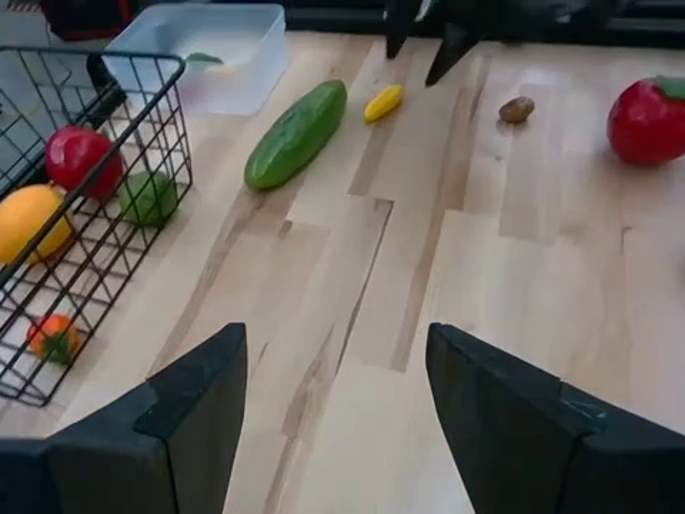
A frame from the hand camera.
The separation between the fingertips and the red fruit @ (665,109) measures 38.6 centimetres.
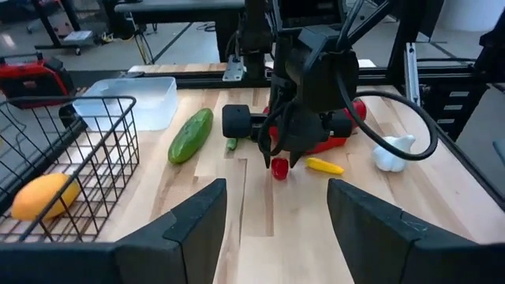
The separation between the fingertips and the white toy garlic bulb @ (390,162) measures 35.9 centimetres.
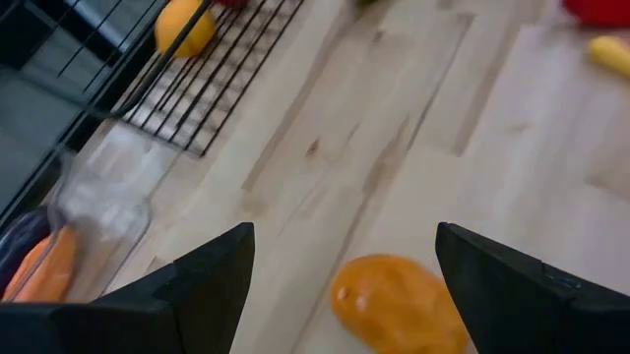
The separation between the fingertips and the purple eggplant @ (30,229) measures 35.8 centimetres.
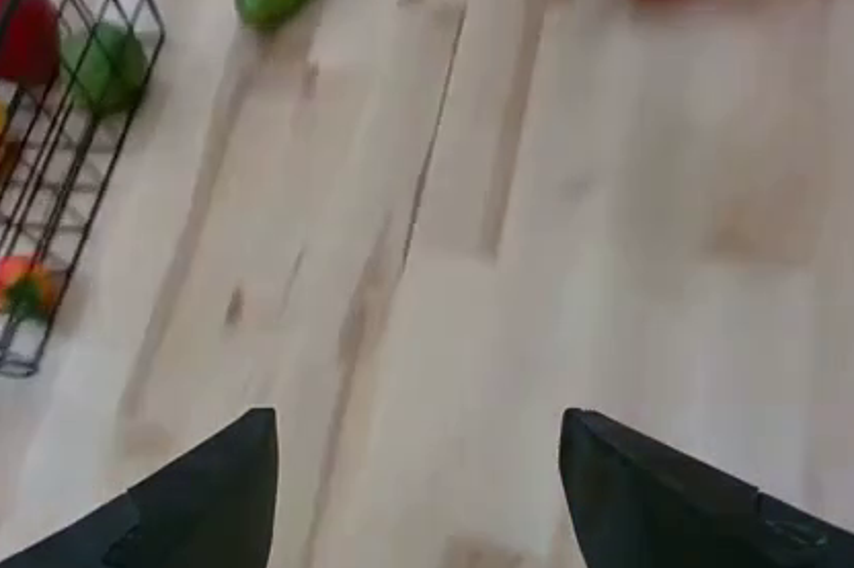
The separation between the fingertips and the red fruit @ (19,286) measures 31.8 centimetres.
